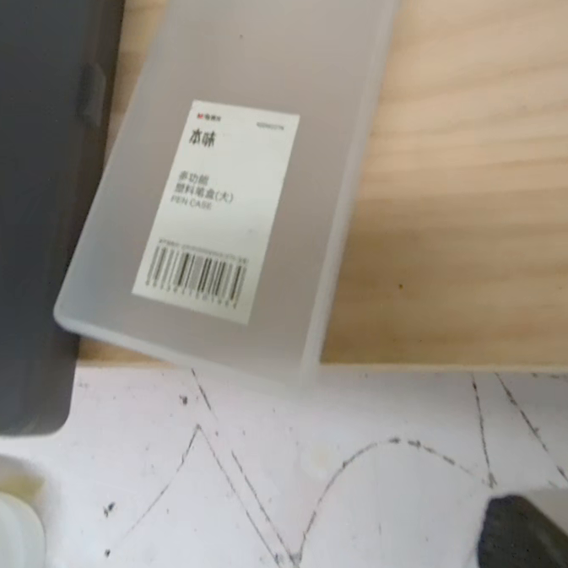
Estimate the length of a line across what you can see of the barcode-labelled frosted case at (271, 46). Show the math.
Real size ~ 7.0 cm
Endpoints: (162, 22), (384, 72)
Size in pixels = sqrt((384 - 162)**2 + (72 - 22)**2) = 228 px
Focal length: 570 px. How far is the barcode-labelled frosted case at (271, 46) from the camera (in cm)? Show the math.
Distance = focal length * real size / size in pixels = 570 * 7.0 / 228 = 17.5 cm
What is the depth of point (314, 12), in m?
0.169
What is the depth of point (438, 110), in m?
0.177
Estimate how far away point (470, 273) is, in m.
0.158
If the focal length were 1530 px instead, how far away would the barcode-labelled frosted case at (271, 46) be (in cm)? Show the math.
Distance = focal length * real size / size in pixels = 1530 * 7.0 / 228 = 47.0 cm
